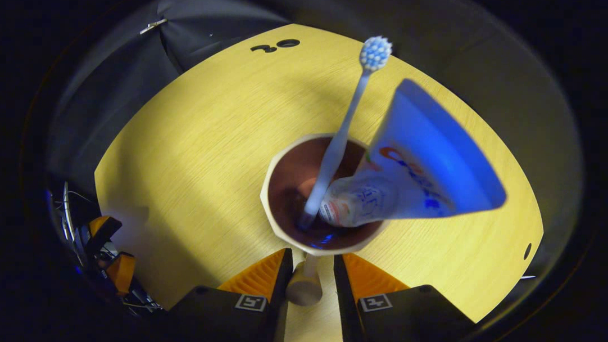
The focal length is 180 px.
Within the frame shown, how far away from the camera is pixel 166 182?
0.22m

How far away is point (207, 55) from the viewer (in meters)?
0.50

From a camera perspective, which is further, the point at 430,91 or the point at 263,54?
the point at 263,54

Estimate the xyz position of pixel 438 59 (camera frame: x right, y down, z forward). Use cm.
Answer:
(24.6, -24.0, 19.8)

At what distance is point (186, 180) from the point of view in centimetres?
21.4

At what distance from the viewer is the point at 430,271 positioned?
5.99 inches

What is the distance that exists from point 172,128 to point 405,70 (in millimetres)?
470

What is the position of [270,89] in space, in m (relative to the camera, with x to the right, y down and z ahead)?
(-0.057, -0.151, 0.264)

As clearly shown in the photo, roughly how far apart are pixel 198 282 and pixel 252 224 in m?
0.13

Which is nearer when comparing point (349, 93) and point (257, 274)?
point (257, 274)

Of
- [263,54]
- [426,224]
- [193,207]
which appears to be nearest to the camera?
[426,224]

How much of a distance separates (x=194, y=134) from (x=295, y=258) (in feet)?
0.81

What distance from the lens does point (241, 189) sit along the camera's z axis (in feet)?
0.67

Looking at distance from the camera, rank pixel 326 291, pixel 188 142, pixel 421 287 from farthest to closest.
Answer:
pixel 188 142
pixel 326 291
pixel 421 287

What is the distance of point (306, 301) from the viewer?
0.08 m

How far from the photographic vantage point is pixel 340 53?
0.30 metres

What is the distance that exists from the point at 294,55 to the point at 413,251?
430 millimetres

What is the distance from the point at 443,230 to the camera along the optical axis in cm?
17.0

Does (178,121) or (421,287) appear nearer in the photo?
(421,287)

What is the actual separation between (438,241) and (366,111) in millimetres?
228

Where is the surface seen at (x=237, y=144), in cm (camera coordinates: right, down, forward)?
(-8.9, -4.0, 22.8)

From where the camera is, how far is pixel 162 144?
0.24 meters

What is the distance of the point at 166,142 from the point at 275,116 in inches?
7.97
